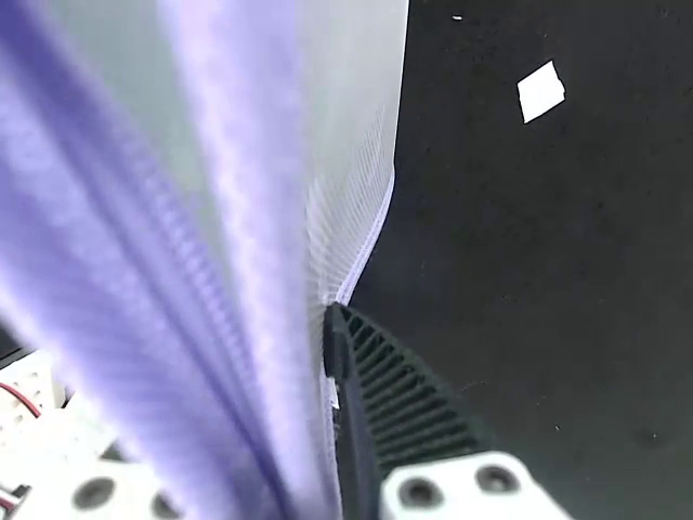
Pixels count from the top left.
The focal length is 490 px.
Question: Figure out the depth difference between point (384, 320) and the closer point (408, 28)
(1) 0.04 m
(2) 0.03 m
(3) 0.01 m
(4) 0.02 m
Answer: (1) 0.04 m

Question: What is the depth value of point (450, 190)?
(1) 0.38 m
(2) 0.16 m
(3) 0.25 m
(4) 0.59 m
Answer: (3) 0.25 m

Question: Measure point (476, 367) to point (450, 190), straight line.
(1) 0.10 m
(2) 0.02 m
(3) 0.22 m
(4) 0.05 m
Answer: (1) 0.10 m

Question: How far is point (476, 367) from where the picture was taken?
(1) 0.28 m
(2) 0.40 m
Answer: (1) 0.28 m

